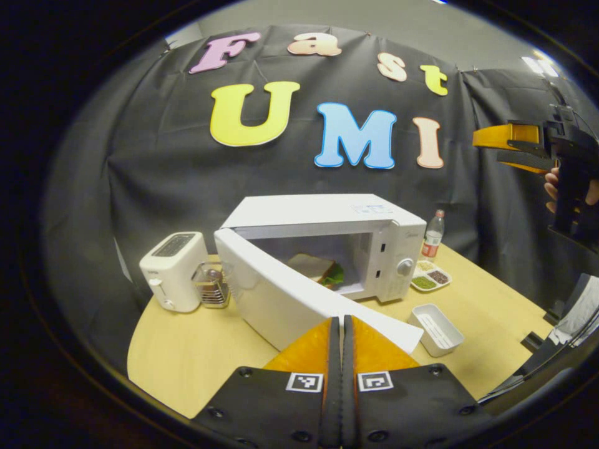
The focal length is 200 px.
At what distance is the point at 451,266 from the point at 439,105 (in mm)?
958

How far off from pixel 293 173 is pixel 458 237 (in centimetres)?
98.2

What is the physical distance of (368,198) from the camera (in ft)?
1.925

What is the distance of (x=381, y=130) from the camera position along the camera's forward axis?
73.2 cm

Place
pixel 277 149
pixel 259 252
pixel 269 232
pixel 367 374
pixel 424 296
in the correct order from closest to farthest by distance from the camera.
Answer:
pixel 367 374 → pixel 259 252 → pixel 269 232 → pixel 424 296 → pixel 277 149

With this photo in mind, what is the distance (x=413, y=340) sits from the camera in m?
0.110

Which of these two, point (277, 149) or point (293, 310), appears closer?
point (293, 310)

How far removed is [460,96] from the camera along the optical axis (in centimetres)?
65.3

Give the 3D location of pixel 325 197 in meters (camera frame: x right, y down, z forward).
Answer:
(0.076, -0.090, 0.586)

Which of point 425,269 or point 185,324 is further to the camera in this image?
point 425,269

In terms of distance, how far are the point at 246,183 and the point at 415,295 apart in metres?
0.727

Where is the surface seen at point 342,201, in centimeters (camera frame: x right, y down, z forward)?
(12.0, -7.6, 55.2)

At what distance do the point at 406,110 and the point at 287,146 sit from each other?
0.605 meters

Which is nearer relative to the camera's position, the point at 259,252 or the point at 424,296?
the point at 259,252

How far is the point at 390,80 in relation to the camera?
24.89 inches

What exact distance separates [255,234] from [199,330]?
0.328 metres

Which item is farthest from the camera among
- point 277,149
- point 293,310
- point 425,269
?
point 277,149

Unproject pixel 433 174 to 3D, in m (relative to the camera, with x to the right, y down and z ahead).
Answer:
(0.668, -0.298, 0.817)

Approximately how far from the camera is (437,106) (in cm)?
69.0

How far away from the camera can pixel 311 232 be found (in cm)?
38.3

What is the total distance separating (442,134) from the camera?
0.748 metres

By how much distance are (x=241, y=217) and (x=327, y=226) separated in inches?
7.33

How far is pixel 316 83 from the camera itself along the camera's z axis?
0.633 metres
